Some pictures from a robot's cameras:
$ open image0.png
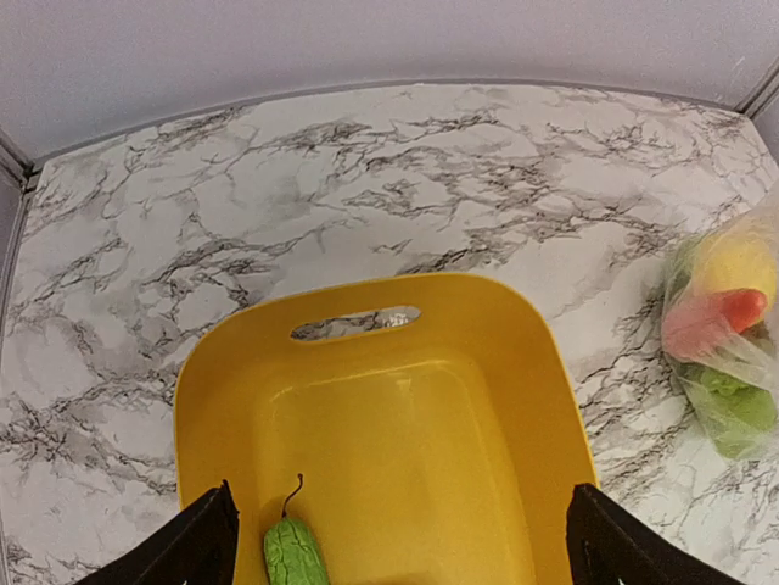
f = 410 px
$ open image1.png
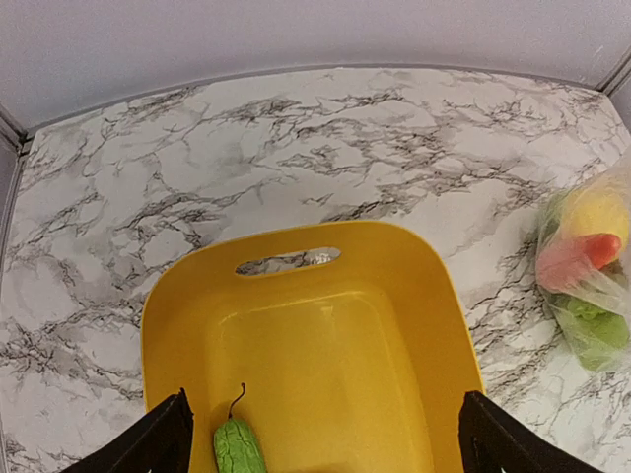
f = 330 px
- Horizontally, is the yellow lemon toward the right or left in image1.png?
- right
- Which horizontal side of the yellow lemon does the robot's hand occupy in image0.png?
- left
